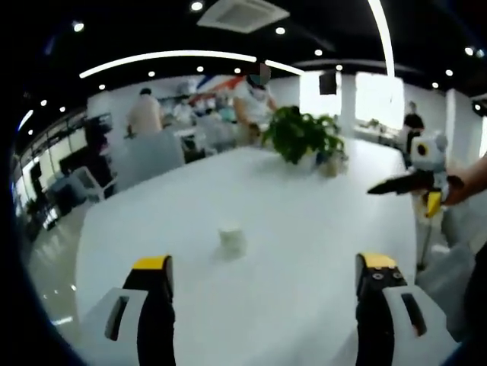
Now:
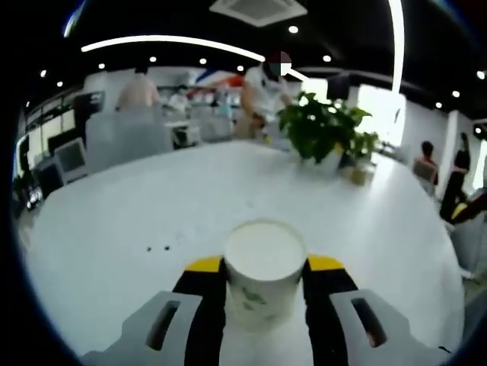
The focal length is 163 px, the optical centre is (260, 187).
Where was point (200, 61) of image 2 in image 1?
[197, 69]
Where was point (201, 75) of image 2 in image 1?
[200, 81]
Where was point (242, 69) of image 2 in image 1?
[239, 71]
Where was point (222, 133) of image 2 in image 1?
[227, 137]
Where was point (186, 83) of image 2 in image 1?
[187, 92]
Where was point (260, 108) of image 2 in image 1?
[252, 115]
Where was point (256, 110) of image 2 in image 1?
[249, 117]
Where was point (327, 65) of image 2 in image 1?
[320, 58]
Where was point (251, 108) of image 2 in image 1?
[244, 116]
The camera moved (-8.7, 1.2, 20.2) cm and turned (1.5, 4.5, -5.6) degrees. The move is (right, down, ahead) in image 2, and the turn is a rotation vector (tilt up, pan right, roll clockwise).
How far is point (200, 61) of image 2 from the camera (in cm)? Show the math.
Match in image 1: (197, 69)
Lens distortion: too large to triangulate
Depth: about 353.1 cm
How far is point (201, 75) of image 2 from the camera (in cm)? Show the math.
Match in image 1: (200, 81)
Lens distortion: too large to triangulate
Depth: about 386.4 cm
